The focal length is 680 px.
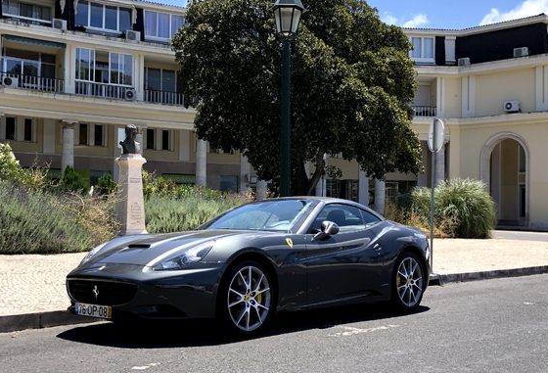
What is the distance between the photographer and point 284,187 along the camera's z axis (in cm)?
1220

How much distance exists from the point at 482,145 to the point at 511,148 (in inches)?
202

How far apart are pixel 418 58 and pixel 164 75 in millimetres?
16573

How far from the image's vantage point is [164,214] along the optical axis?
17100 millimetres

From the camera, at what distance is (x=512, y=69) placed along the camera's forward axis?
4111cm

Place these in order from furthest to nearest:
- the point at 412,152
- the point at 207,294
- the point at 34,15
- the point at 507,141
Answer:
the point at 507,141 > the point at 34,15 > the point at 412,152 > the point at 207,294

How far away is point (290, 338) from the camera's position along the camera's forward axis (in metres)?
6.85

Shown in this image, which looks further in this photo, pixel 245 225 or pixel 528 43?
pixel 528 43

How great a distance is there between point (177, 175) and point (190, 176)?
84cm

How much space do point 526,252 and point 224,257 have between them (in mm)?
14563

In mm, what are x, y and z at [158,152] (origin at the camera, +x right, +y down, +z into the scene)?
(-6997, -2066, 40636)

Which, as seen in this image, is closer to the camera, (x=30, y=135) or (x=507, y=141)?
(x=30, y=135)

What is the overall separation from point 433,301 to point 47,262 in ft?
22.2

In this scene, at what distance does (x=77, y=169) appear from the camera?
37480 millimetres

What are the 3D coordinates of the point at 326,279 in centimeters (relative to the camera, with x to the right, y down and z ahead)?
(58, 102, 747)

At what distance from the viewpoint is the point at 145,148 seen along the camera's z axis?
39903mm

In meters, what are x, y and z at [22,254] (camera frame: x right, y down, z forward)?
(-4.93, 1.33, 13.20)

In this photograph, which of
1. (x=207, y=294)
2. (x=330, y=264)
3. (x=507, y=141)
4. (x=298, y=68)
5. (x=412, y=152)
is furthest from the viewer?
(x=507, y=141)

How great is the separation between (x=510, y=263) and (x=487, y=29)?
31068mm

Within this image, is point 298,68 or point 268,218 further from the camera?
point 298,68

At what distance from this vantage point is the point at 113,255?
272 inches

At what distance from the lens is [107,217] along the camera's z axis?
15634 mm

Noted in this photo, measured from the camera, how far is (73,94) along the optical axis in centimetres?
3405
